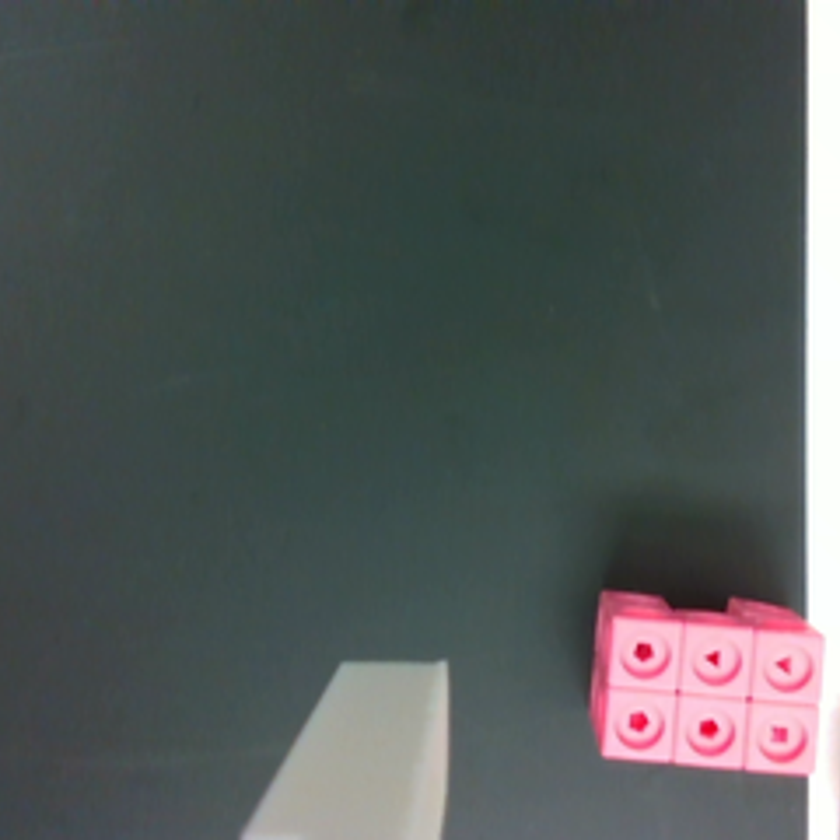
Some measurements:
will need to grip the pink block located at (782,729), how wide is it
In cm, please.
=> 1.7 cm
